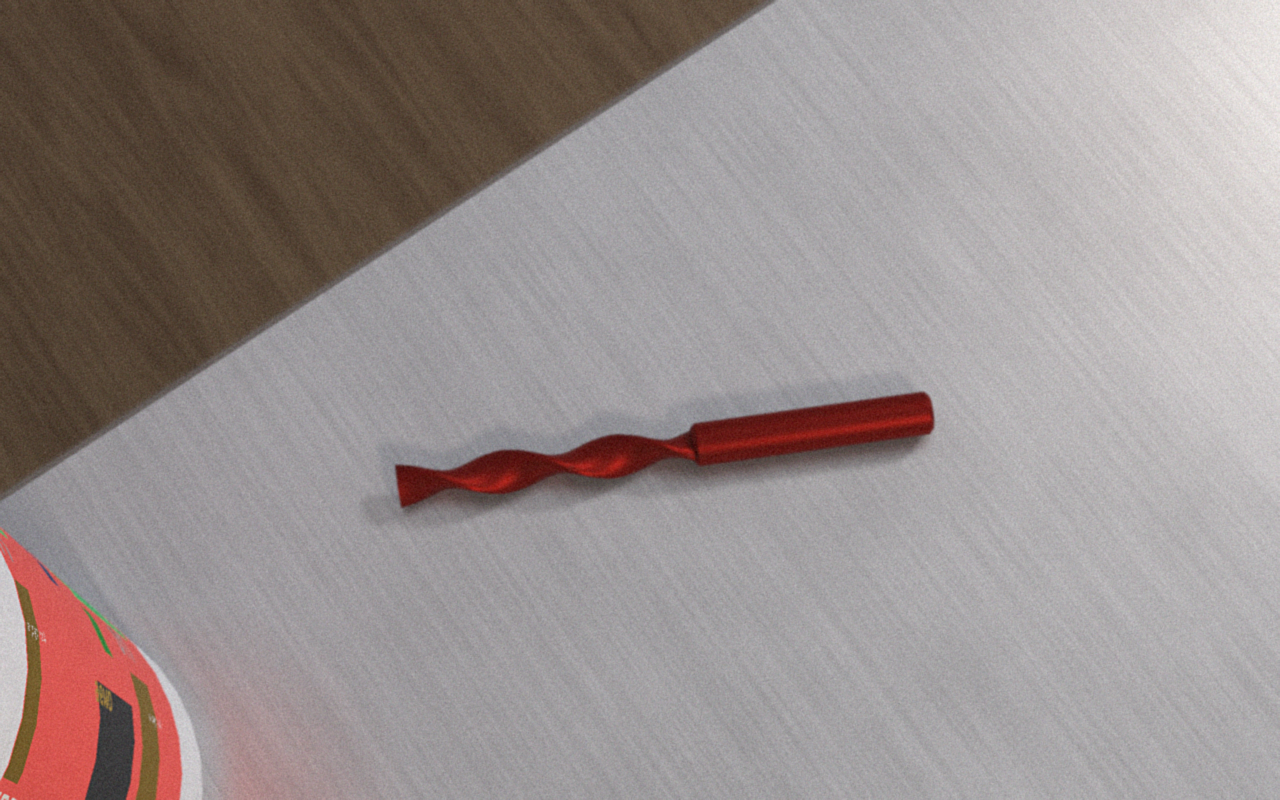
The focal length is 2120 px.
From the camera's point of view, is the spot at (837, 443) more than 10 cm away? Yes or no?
yes
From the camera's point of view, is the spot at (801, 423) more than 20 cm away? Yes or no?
yes
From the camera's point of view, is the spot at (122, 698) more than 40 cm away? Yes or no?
no
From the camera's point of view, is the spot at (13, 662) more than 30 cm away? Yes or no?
no
